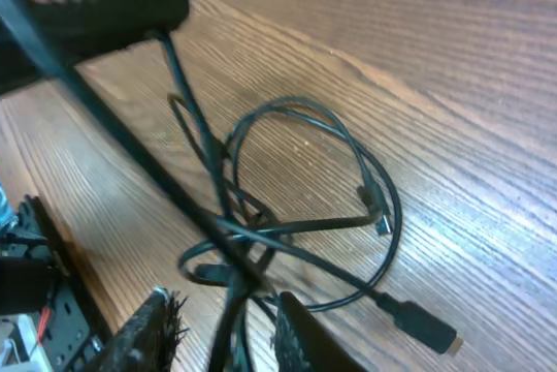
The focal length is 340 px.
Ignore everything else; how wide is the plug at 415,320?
0.8 inches
